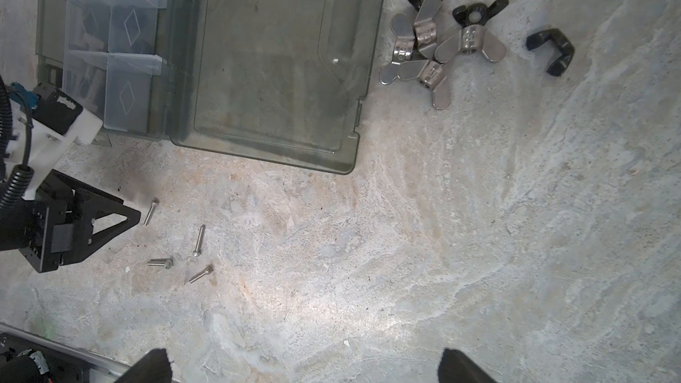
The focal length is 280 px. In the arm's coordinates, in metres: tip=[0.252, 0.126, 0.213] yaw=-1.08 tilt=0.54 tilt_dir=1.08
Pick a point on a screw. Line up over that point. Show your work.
Screw: at (197, 252)
Spot straight below the gripper: (361, 250)
Offset right in the picture ≈ -0.199 m
Offset up in the picture ≈ -0.013 m
Picture right, in the arm's axes = (cos(yaw), sin(yaw)) = (cos(-1.08), sin(-1.08)) = (0.471, -0.882)
Picture up, in the arm's axes = (-sin(yaw), cos(yaw)) = (0.882, 0.471)
Move = offset right · picture right + offset up · picture up = -0.199 · (0.471, -0.882) + (-0.013) · (0.882, 0.471) = (-0.105, 0.169) m
New position = tip + move = (0.252, 0.126) + (-0.105, 0.169) = (0.147, 0.295) m
Distance to move = √((-0.105)² + 0.169²) = 0.199 m
Lined up before moving (within 0.02 m)? 0.199 ≥ 0.02, so no
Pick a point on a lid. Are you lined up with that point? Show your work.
Lid: at (271, 84)
Spot straight below the gripper: (361, 250)
Offset right in the picture ≈ -0.097 m
Offset up in the picture ≈ 0.168 m
Picture right, in the arm's axes = (cos(yaw), sin(yaw)) = (cos(-1.08), sin(-1.08)) = (0.471, -0.882)
Picture up, in the arm's axes = (-sin(yaw), cos(yaw)) = (0.882, 0.471)
Move = offset right · picture right + offset up · picture up = -0.097 · (0.471, -0.882) + 0.168 · (0.882, 0.471) = (0.102, 0.165) m
New position = tip + move = (0.252, 0.126) + (0.102, 0.165) = (0.354, 0.291) m
Distance to move = √(0.102² + 0.165²) = 0.194 m
Lined up (within 0.02 m)? 0.194 ≥ 0.02, so no
